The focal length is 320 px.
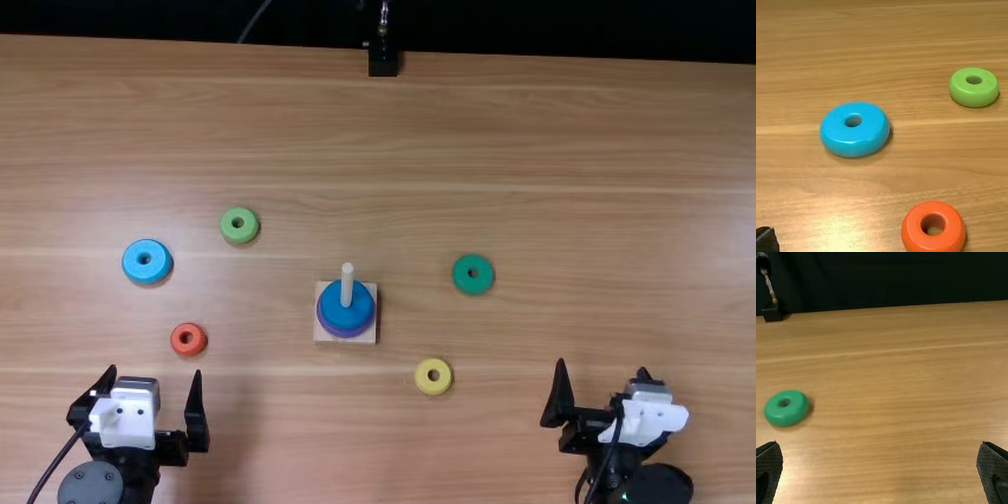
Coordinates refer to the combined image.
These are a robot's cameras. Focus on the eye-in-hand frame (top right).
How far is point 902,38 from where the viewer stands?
0.44 meters

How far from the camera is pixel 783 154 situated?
29.8cm

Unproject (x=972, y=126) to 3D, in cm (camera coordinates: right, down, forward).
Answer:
(8.8, 0.0, 29.9)

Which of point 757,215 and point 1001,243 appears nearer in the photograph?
point 1001,243

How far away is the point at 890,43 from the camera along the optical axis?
435mm

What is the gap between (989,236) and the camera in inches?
8.41

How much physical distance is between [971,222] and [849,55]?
10.77 inches

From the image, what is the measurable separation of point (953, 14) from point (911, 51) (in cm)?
13.0

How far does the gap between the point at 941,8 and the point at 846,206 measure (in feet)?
1.25

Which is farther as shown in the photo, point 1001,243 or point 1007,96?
point 1007,96

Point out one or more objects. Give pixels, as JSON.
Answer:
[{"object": "light blue ring", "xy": [843, 144]}, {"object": "orange ring", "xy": [918, 247]}]

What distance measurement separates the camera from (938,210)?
0.697ft

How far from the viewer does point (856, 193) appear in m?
0.26

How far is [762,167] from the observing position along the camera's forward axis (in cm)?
28.8

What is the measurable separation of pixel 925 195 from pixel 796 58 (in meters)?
0.27

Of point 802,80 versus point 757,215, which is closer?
point 757,215

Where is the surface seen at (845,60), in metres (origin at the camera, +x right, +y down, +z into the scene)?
(-0.044, -0.082, 0.410)

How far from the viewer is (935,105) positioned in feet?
1.07
